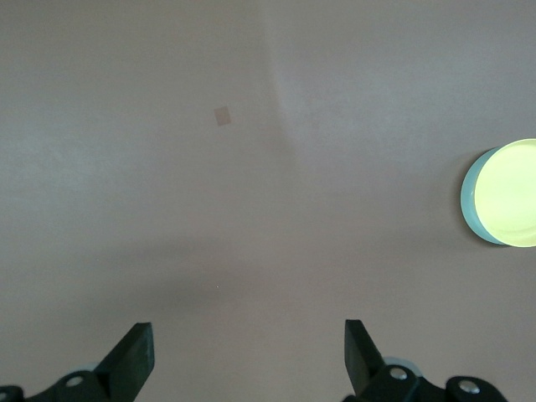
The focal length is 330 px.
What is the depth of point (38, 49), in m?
0.544
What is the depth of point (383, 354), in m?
0.617
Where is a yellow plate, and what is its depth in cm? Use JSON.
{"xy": [505, 188], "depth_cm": 57.0}
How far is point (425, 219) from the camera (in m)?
0.587
